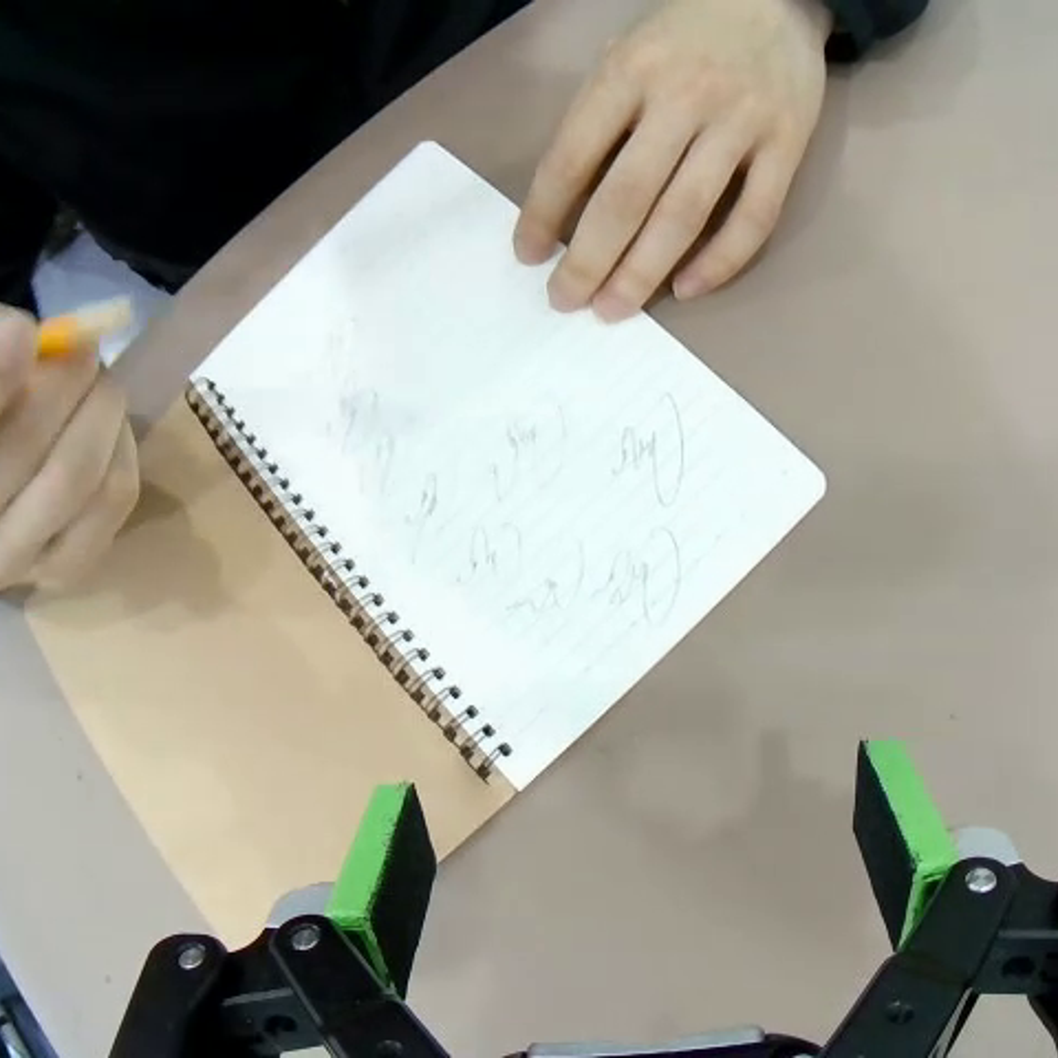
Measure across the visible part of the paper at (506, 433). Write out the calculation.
Actual size ≈ 12.2 cm
Edges: (364, 576), (613, 327)
Size in pixels = √((613 - 364)² + (576 - 327)²) = 352 px
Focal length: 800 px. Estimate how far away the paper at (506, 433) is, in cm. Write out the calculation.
Distance = focal length × actual size / size in pixels = 800 × 12.2 / 352 = 27.7 cm
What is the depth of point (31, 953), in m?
0.293
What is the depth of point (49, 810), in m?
0.298
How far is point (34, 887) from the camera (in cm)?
29.6
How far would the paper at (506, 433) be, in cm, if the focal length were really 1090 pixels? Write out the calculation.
Distance = focal length × actual size / size in pixels = 1090 × 12.2 / 352 = 37.8 cm
